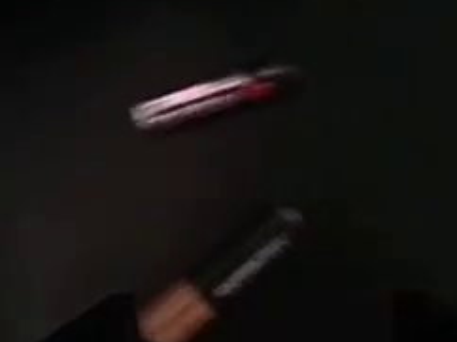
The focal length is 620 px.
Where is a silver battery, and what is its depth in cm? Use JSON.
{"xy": [206, 99], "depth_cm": 17.7}
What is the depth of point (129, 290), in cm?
17.7
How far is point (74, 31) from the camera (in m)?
0.19
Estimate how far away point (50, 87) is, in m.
0.18
